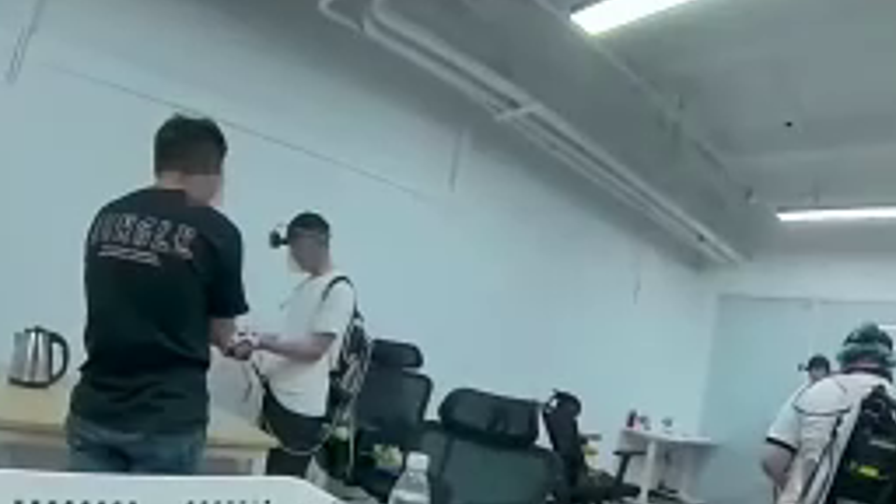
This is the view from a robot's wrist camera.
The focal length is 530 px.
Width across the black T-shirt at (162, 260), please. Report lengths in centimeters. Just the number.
39.0
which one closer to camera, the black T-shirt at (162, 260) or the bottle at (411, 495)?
bottle
